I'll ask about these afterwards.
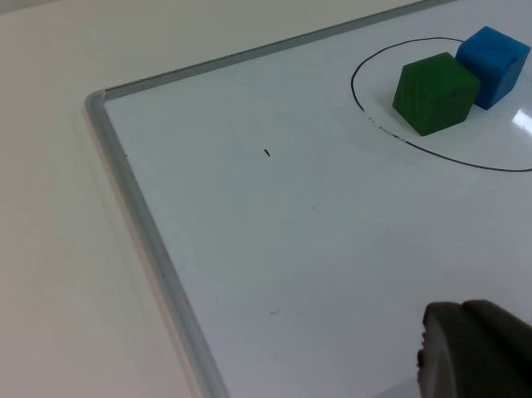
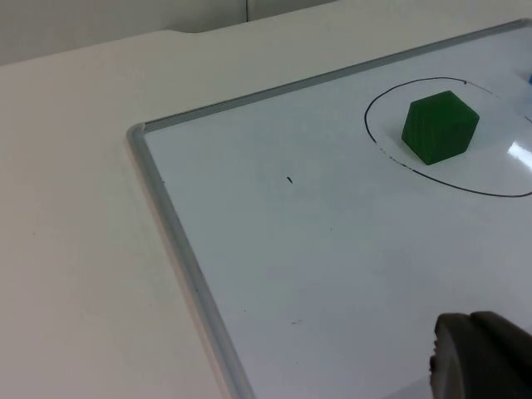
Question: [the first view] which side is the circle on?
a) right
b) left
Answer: a)

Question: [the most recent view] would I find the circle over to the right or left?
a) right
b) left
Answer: a)

